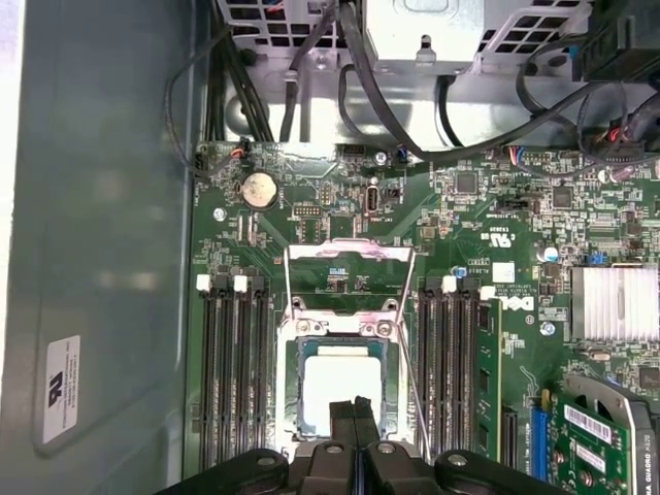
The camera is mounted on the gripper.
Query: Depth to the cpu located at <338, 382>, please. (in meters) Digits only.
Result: 0.229
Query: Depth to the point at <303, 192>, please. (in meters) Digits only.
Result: 0.243
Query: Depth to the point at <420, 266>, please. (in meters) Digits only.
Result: 0.241
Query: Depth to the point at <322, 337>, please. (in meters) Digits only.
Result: 0.234
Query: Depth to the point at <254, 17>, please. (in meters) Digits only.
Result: 0.224
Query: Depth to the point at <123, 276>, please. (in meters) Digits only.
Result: 0.167
